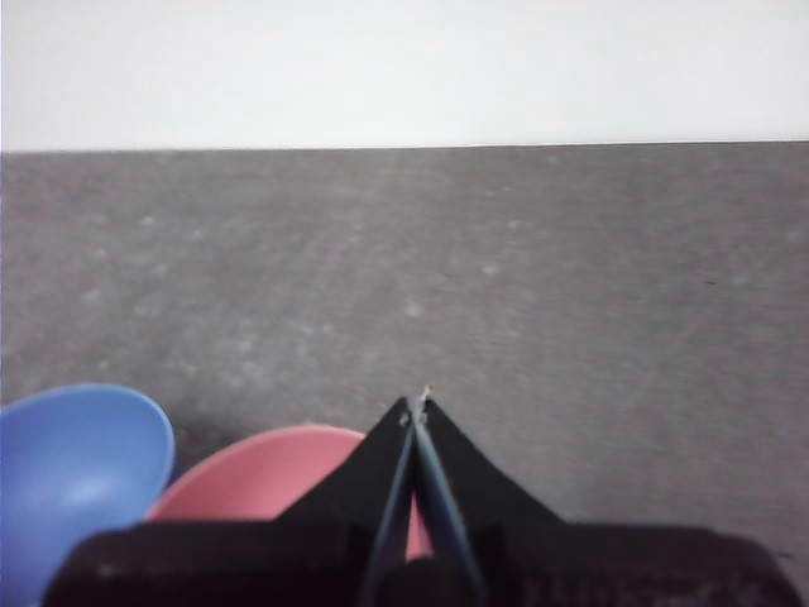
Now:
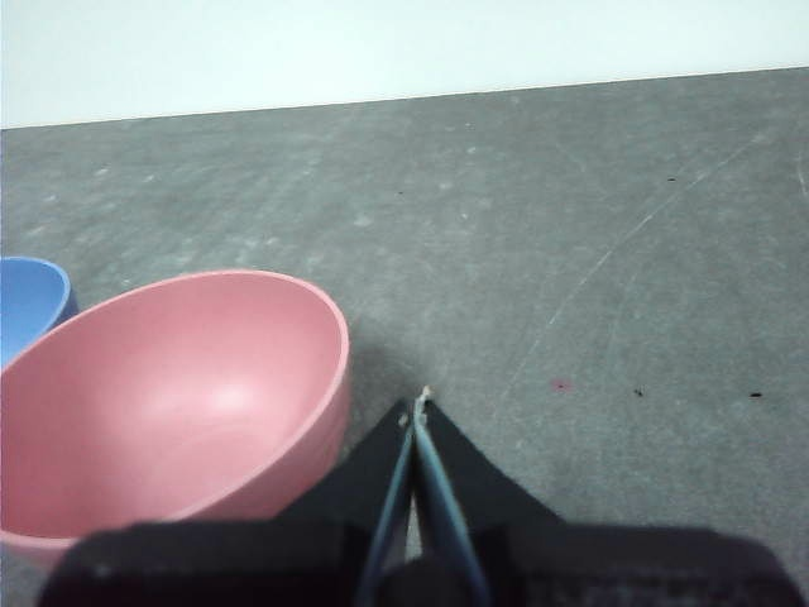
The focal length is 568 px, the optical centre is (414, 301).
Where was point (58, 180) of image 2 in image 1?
[105, 228]
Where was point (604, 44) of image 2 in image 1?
[642, 107]
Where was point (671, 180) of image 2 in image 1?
[709, 283]
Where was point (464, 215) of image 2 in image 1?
[511, 311]
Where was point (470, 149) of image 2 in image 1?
[512, 223]
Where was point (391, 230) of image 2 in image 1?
[441, 324]
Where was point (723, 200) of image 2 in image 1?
[760, 315]
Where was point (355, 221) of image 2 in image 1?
[407, 310]
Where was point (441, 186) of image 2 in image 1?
[487, 270]
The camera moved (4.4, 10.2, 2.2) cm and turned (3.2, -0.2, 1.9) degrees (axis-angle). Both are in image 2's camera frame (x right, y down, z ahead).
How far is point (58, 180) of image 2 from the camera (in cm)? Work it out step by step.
Match in image 1: (105, 228)
Lens distortion: small
With the camera's turn undone = (105, 228) rotated by (-3.2, 0.2, -1.9) degrees = (107, 270)
Shift in y = 270 − 180 = 90 px
Pixels from centre = 270 − 301 = -31 px
Depth = (focal length × move down − pixels from centre × move ahead) ÷ shift = (568 × 10.2 − (-31) × 2.2) ÷ 90 = (5793.6 − (-68.2)) ÷ 90 = 5861.8 ÷ 90 = 65.1 cm
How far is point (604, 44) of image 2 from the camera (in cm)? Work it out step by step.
Match in image 1: (642, 107)
Lens distortion: small
With the camera's turn undone = (642, 107) rotated by (-3.2, 0.2, -1.9) degrees = (634, 134)
Shift in y = 134 − 44 = 90 px
Pixels from centre = 134 − 301 = -167 px
Depth = (focal length × move down − pixels from centre × move ahead) ÷ shift = (568 × 10.2 − (-167) × 2.2) ÷ 90 = (5793.6 − (-367.4)) ÷ 90 = 6161 ÷ 90 = 68.5 cm
